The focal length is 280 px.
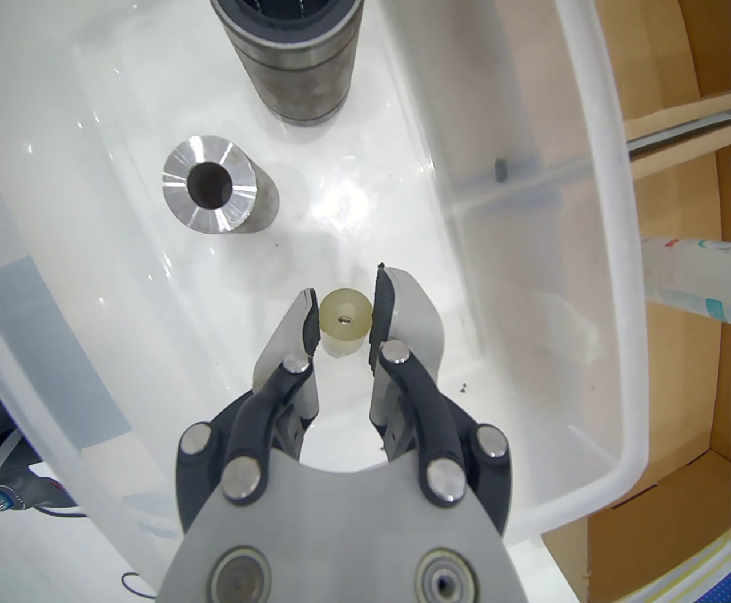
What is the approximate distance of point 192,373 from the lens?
177 millimetres

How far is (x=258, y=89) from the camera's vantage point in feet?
0.40

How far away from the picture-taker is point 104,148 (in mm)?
144

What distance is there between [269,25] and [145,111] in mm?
108

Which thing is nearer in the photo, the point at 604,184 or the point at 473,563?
the point at 473,563

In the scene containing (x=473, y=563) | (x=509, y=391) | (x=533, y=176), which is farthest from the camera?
(x=509, y=391)

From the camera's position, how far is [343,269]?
6.70 inches

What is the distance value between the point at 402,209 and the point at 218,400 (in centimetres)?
17.4

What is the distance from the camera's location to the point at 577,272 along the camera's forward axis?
0.09m

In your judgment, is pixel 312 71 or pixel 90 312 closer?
pixel 312 71

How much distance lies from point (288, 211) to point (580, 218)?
5.41 inches

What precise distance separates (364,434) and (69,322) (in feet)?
0.68

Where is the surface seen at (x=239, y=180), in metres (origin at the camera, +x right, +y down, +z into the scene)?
(-0.045, -0.043, 0.107)

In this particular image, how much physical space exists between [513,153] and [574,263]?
0.152 feet

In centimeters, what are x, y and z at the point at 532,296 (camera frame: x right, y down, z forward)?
(8.1, 0.3, 12.0)

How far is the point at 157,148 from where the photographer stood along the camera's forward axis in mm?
147

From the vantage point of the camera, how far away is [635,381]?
86 millimetres

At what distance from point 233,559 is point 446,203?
17.2cm

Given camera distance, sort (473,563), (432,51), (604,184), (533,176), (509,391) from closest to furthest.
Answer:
(473,563), (604,184), (533,176), (432,51), (509,391)

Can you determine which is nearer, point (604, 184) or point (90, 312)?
point (604, 184)

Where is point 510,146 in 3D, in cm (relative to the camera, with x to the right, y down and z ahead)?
(5.9, -5.4, 9.9)

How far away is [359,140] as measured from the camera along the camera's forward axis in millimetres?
154

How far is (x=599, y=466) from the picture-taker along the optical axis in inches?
4.19
